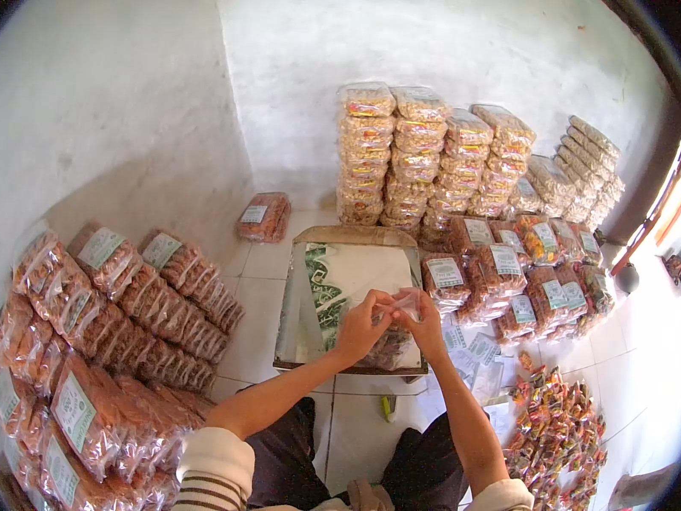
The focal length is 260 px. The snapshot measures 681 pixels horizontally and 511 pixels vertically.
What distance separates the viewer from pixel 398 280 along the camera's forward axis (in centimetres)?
73.5

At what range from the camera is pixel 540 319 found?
655 mm

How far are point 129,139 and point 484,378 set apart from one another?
1258 mm

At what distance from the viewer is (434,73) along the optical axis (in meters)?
0.726

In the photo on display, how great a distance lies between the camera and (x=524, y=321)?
0.682m

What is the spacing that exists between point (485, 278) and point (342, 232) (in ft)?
1.494

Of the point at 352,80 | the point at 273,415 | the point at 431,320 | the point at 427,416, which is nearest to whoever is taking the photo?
the point at 273,415

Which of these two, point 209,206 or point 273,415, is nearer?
point 273,415

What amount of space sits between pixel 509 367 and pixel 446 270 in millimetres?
442

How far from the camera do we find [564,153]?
760 millimetres

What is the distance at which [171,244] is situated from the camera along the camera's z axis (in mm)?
557

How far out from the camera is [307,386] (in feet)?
1.144

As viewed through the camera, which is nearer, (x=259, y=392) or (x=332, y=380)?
(x=259, y=392)

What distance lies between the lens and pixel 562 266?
712 millimetres

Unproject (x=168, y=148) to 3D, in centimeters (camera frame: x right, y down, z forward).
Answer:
(-49.3, -31.9, 58.9)

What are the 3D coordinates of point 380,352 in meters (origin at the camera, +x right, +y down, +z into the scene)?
(0.091, 0.213, 0.544)

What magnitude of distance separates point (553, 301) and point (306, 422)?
2.794 feet

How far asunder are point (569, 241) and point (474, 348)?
0.584 metres

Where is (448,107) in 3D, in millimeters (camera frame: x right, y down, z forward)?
(310, -420, 610)

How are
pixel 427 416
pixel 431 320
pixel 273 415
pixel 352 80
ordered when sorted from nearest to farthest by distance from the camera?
pixel 273 415
pixel 431 320
pixel 427 416
pixel 352 80

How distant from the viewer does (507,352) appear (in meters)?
0.751

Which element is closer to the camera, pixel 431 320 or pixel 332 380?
pixel 431 320

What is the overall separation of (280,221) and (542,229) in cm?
105.8
